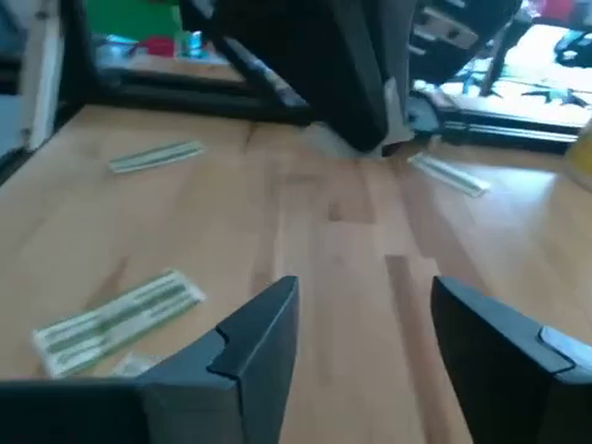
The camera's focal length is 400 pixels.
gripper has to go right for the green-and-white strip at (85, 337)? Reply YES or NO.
NO
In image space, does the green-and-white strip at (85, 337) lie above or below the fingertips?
below
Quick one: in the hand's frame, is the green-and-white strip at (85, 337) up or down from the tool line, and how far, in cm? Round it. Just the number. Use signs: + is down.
9
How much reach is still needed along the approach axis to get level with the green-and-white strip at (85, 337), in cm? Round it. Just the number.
10
